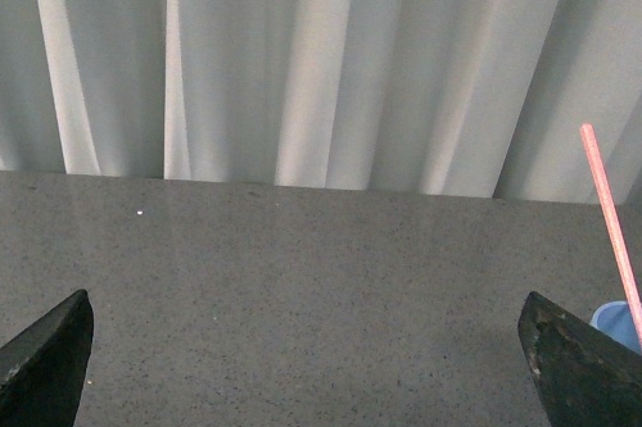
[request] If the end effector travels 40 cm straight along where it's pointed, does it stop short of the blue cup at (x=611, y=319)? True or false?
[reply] false
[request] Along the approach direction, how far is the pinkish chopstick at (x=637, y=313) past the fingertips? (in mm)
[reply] 176
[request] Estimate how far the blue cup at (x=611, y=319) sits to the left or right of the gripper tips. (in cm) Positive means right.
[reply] +24.2
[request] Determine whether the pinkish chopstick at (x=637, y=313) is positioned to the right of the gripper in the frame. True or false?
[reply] true
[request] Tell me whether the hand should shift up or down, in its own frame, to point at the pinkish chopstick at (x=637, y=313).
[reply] down
